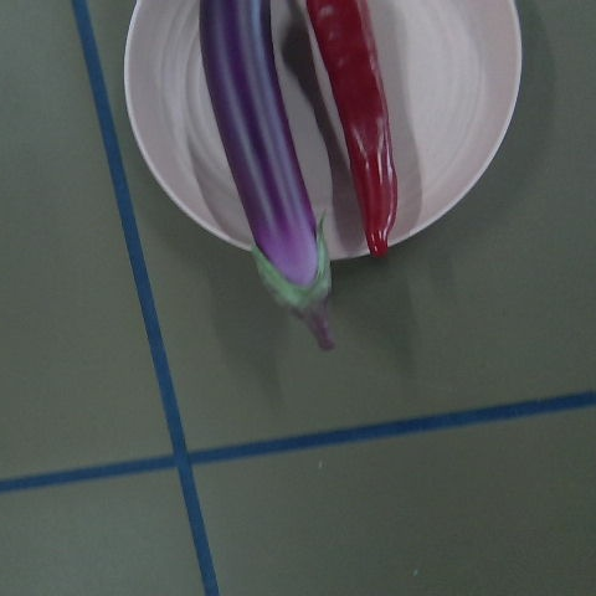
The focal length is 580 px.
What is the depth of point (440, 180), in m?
0.341
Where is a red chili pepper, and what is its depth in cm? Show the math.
Position in the image: (340, 21)
Endpoints: (343, 128), (387, 117)
Size in pixels = sqrt((387 - 343)^2 + (128 - 117)^2) = 45 px
Actual size ≈ 2.6 cm
Distance = focal length * actual size / size in pixels = 580 * 2.6 / 45 = 33.5 cm
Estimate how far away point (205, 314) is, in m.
0.377
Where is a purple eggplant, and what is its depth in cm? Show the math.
Position in the image: (291, 253)
Endpoints: (234, 181), (298, 166)
Size in pixels = sqrt((298 - 234)^2 + (181 - 166)^2) = 66 px
Actual size ≈ 3.7 cm
Distance = focal length * actual size / size in pixels = 580 * 3.7 / 66 = 32.5 cm
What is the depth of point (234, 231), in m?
0.356
